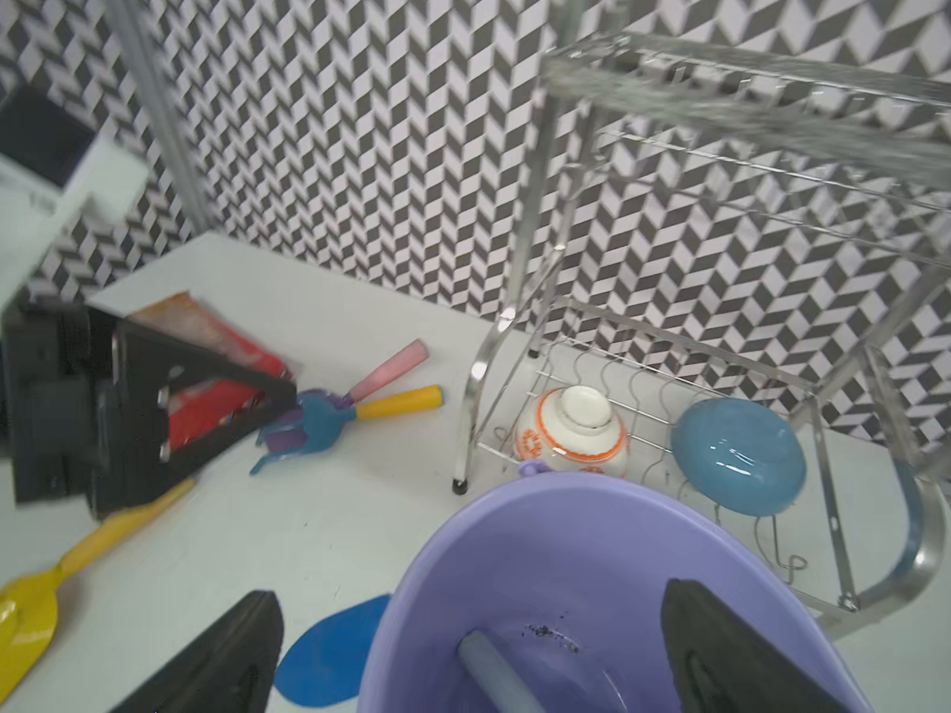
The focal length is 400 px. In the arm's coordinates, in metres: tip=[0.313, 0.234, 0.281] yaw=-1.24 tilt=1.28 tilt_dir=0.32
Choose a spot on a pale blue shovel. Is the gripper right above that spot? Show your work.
Pale blue shovel: pixel (492, 673)
Going straight down, the gripper lands: below the picture
Gap right in the picture ≈ 0.040 m
Gap up in the picture ≈ 0.031 m
Picture right, in the arm's axes = (cos(yaw), sin(yaw)) = (cos(-1.24), sin(-1.24)) = (0.325, -0.946)
Picture up, in the arm's axes = (-sin(yaw), cos(yaw)) = (0.946, 0.325)
Move = gap right × picture right + gap up × picture up = 0.040 × (0.325, -0.946) + 0.031 × (0.946, 0.325) = (0.042, -0.028) m
New position = tip + move = (0.313, 0.234) + (0.042, -0.028) = (0.355, 0.206) m
Distance to move = √(0.042² + (-0.028)²) = 0.050 m
Lined up (within 0.02 m)? 0.050 ≥ 0.02, so no
